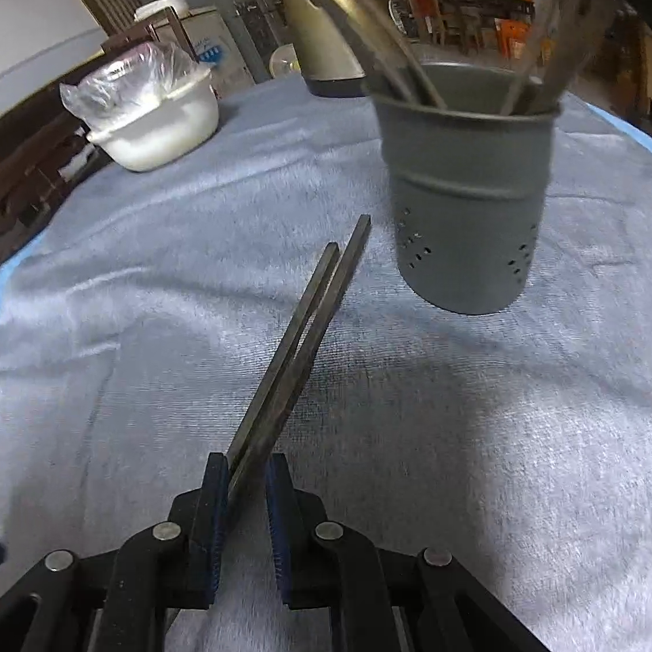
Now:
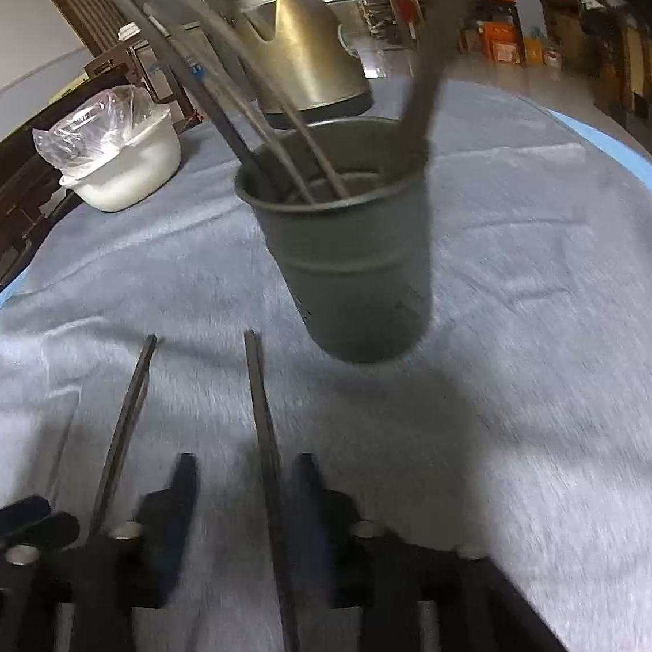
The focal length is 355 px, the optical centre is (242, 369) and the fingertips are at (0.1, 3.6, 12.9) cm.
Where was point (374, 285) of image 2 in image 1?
[502, 218]
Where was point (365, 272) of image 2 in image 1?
[495, 199]
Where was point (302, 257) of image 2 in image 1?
[429, 173]
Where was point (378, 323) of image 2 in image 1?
[498, 265]
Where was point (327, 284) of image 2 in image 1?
[453, 208]
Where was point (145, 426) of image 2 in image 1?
[210, 385]
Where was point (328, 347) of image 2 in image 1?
[429, 295]
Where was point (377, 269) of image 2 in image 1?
[506, 199]
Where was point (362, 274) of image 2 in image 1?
[492, 201]
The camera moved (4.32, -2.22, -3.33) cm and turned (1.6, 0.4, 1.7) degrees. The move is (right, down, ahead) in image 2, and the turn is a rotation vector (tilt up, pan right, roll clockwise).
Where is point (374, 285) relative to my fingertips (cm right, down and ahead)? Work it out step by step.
Same point in image 1: (502, 218)
Lens distortion: too large to triangulate
Estimated depth ≈ 12.6 cm
Right of the camera ≈ 5.0 cm
Down from the camera ≈ -3.2 cm
Offset = (right, down, depth) − fingertips = (5.0, -3.2, 12.6) − (0.1, 3.6, 12.9) = (4.9, -6.8, -0.3) cm
Would closing now pinch that exact spot? no
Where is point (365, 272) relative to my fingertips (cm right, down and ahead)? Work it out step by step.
Same point in image 1: (495, 199)
Lens distortion: too large to triangulate
Estimated depth ≈ 12.0 cm
Right of the camera ≈ 4.5 cm
Down from the camera ≈ -3.5 cm
Offset = (right, down, depth) − fingertips = (4.5, -3.5, 12.0) − (0.1, 3.6, 12.9) = (4.4, -7.1, -0.9) cm
Would closing now pinch that exact spot? no
